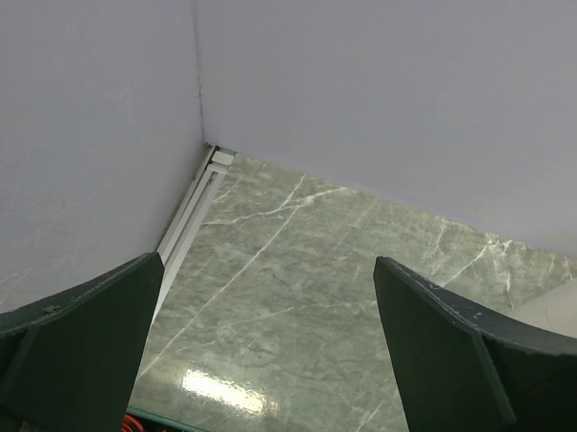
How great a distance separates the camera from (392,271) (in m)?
0.128

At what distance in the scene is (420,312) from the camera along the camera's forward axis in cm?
10.1

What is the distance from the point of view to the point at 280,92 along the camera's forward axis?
0.494 m

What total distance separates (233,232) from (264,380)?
0.199m

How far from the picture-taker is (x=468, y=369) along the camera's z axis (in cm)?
7.5

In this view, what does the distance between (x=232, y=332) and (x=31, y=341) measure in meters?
0.403

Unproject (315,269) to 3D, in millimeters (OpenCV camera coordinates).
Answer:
(36, 73, 512)

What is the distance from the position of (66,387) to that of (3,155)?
8.51 inches

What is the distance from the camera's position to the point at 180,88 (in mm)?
468

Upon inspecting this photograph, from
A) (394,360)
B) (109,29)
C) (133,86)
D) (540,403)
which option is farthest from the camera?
(133,86)

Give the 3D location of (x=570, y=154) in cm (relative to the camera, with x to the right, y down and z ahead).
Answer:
(33.0, -7.1, 43.9)

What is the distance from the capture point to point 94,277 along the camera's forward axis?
39.1 cm

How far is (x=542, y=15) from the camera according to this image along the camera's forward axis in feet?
1.109

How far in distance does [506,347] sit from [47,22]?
301 millimetres

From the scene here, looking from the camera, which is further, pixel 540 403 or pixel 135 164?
pixel 135 164

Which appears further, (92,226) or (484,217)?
(484,217)

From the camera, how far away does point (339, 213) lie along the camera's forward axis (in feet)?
1.845

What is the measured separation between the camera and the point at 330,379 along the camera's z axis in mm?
443

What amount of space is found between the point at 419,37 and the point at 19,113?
362 millimetres

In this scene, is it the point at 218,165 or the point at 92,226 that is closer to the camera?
the point at 92,226

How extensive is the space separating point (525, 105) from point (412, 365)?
40.8 cm

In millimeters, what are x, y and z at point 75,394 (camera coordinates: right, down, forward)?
(-51, 43, 87)

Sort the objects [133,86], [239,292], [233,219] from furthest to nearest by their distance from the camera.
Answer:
[233,219] > [239,292] > [133,86]
